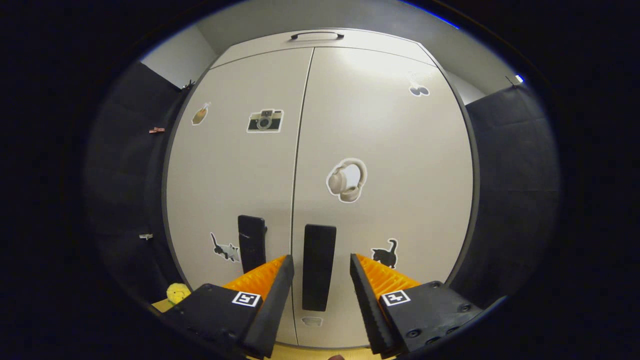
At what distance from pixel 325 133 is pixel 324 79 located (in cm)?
11.3

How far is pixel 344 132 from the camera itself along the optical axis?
0.156m

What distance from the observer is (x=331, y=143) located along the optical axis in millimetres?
156

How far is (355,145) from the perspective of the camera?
155mm

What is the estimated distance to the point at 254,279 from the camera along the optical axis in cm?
8.6

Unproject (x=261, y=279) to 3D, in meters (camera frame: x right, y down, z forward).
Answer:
(-0.044, 0.075, 0.088)

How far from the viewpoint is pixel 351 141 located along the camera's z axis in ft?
0.510

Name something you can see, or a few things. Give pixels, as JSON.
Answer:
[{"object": "shoe cabinet", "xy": [380, 150]}]

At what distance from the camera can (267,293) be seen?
71 mm

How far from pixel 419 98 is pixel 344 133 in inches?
6.94

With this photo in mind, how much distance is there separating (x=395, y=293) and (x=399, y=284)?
0.051ft

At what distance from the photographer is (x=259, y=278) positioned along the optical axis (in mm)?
88

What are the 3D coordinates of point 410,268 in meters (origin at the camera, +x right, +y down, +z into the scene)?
(0.125, 0.119, 0.151)

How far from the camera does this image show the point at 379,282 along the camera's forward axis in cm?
8.0
